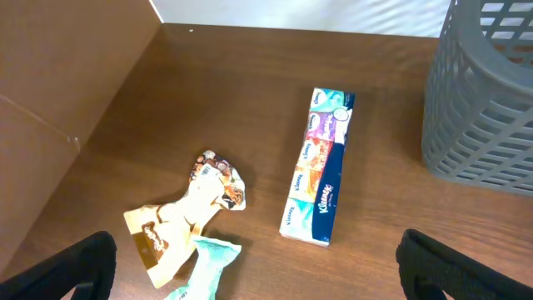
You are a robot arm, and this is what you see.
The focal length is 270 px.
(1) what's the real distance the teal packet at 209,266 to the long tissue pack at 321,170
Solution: Looks like 23.0 cm.
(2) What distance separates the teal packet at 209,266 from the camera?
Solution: It's about 42.0 cm away.
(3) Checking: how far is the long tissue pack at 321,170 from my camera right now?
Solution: It's 42.6 cm away.
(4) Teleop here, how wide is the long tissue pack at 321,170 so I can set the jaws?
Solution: I'd estimate 7.0 cm.
